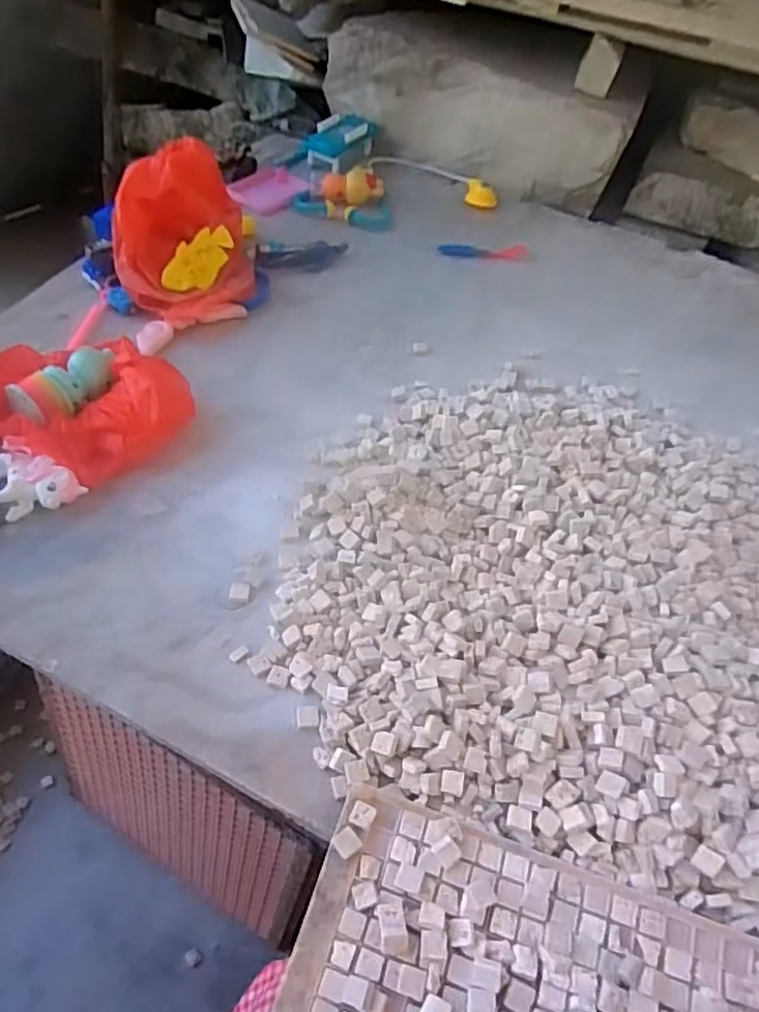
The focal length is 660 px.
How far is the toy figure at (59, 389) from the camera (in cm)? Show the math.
Opposite edges: (12, 411), (114, 358)
Physical span ≈ 11.1 cm
Apparent span = √((114 - 12)² + (411 - 358)²) = 115 px
Depth = focal length × physical span / apparent span = 660 × 11.1 / 115 = 63.7 cm
